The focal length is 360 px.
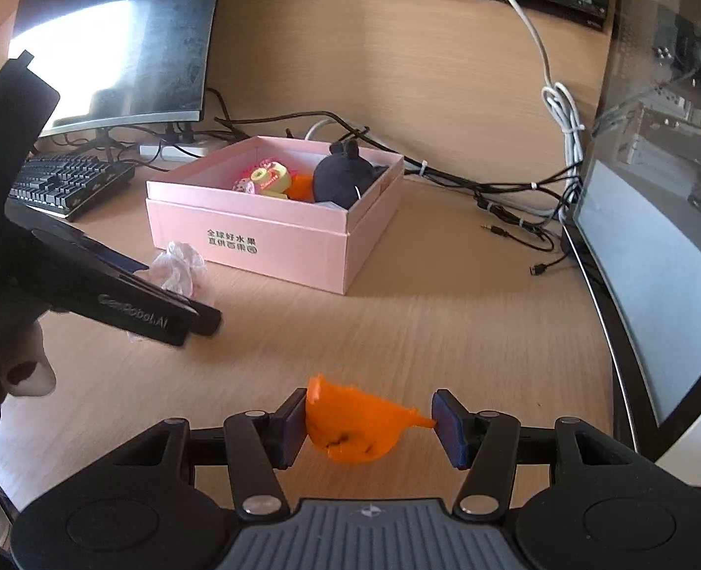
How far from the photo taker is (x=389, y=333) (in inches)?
9.96

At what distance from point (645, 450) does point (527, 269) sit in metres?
0.237

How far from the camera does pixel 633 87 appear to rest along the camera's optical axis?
0.252 metres

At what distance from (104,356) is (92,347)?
0.054 ft

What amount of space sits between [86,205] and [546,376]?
553 mm

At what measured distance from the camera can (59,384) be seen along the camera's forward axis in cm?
18.3

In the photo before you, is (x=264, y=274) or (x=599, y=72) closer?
(x=264, y=274)

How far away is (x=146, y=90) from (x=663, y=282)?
2.206 ft

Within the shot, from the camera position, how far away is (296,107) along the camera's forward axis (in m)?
0.538

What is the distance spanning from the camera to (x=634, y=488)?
0.046m

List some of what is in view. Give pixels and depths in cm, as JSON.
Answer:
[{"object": "pale wooden desk", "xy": [440, 322], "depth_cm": 26.7}, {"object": "translucent orange moulded plastic toy", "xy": [360, 428], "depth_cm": 11.3}, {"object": "open pink cardboard box", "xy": [277, 233], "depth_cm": 27.2}]

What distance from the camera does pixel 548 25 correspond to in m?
0.349

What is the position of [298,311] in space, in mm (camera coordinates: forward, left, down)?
(266, 38, 19)

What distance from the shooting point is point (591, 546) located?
3.6 centimetres

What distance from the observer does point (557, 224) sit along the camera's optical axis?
1.505ft

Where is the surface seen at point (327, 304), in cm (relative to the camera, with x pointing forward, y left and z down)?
(27.4, 1.7, 1.4)

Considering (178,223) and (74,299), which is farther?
(178,223)

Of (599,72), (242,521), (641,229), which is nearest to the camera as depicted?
(242,521)
